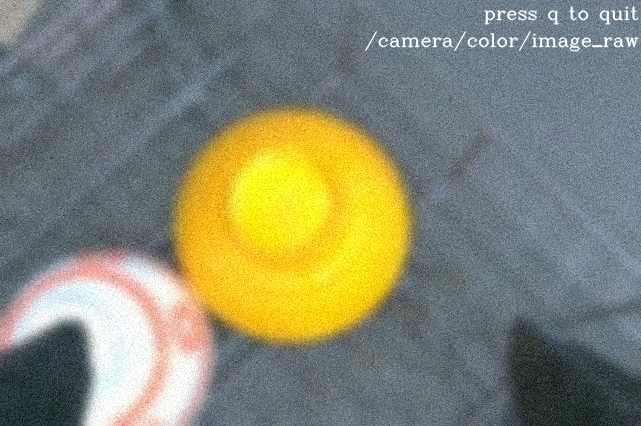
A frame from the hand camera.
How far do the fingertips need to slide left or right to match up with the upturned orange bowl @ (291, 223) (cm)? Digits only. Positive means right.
-0.2
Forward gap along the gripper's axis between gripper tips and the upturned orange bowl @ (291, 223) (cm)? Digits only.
14.8
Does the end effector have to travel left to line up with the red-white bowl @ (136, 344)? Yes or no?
Yes
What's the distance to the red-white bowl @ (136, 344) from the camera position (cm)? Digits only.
33.4
